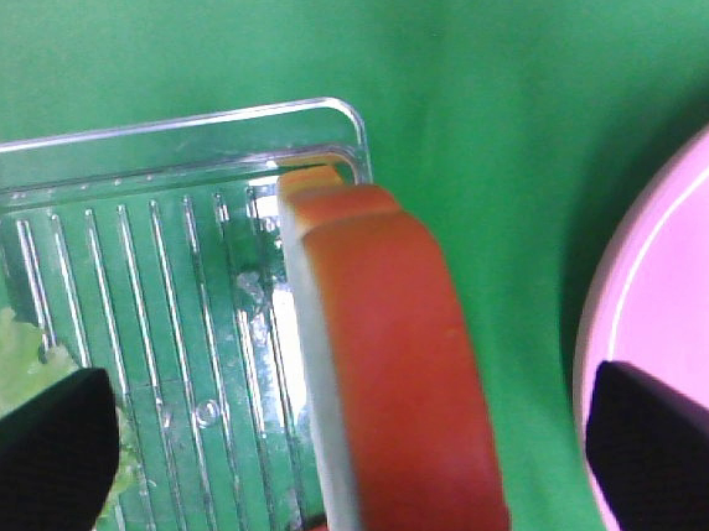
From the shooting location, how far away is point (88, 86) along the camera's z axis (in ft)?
0.653

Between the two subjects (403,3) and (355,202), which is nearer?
(355,202)

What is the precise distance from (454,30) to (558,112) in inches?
1.70

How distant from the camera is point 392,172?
20.4cm

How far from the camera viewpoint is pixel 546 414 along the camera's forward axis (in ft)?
0.717

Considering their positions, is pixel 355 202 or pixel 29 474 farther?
pixel 355 202

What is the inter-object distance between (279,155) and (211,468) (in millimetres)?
114

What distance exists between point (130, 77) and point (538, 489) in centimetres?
20.0

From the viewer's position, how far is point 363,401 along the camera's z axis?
7.7 centimetres

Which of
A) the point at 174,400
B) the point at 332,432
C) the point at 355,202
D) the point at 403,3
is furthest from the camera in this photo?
the point at 174,400

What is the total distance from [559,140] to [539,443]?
0.349ft

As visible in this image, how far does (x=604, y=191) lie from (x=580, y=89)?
0.113ft

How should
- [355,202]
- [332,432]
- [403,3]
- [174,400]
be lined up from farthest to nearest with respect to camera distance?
[174,400]
[403,3]
[355,202]
[332,432]

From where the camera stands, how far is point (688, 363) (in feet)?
0.684

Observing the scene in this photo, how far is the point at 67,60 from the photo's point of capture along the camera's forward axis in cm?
19.8

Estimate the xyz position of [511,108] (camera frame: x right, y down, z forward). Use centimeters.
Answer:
(5.1, -5.2, 20.0)

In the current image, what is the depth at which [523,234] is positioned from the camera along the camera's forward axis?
0.207m

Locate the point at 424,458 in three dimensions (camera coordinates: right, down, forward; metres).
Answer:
(0.009, 0.024, 0.076)

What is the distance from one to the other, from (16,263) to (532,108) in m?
0.180

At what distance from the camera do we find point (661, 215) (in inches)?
7.17

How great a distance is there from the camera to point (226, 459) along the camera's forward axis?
22.2 cm

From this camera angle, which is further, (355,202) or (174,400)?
(174,400)

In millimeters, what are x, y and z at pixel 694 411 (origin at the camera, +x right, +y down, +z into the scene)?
(53, 23, 98)
